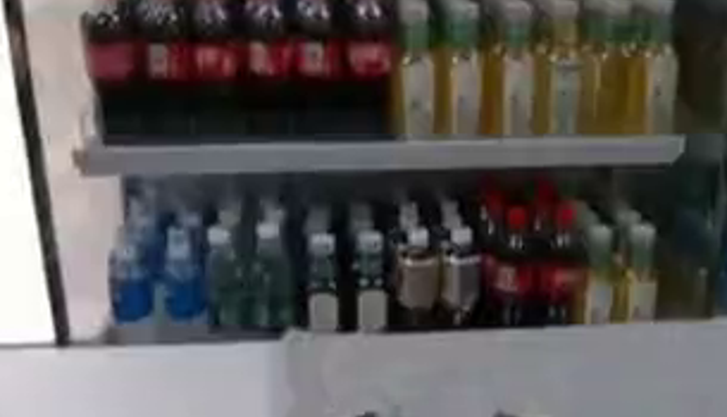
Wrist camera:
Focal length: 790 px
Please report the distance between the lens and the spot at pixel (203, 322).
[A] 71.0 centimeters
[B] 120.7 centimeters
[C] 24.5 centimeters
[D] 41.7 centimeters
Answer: [B] 120.7 centimeters
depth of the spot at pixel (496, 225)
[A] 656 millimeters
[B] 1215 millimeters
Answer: [B] 1215 millimeters
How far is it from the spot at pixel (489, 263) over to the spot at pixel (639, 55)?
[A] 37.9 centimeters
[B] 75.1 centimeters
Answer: [A] 37.9 centimeters
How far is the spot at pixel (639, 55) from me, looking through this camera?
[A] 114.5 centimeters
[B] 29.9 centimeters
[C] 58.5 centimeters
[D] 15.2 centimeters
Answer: [A] 114.5 centimeters
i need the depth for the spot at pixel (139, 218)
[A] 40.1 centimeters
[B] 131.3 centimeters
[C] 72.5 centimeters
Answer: [B] 131.3 centimeters
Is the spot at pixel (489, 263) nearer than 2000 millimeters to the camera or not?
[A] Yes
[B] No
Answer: [A] Yes
